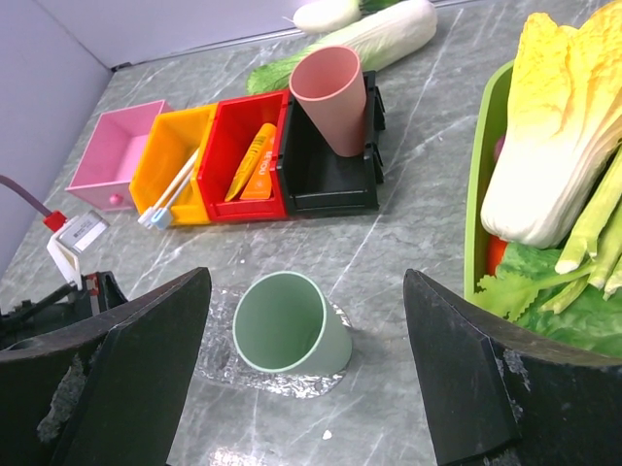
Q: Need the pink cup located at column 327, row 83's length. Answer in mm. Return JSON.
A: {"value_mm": 138}
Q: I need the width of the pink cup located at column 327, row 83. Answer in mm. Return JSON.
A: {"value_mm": 77}
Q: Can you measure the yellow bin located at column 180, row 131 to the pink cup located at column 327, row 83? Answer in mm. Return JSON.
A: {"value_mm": 284}
